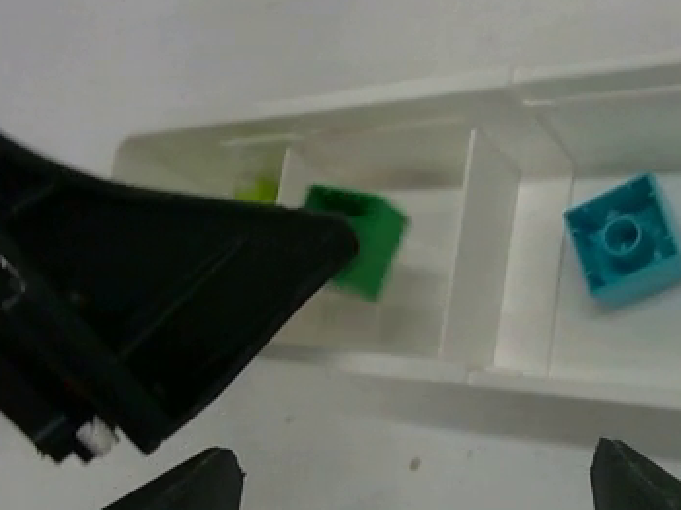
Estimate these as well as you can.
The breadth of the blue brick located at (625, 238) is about three centimetres.
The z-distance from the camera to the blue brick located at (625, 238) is twenty-five centimetres.
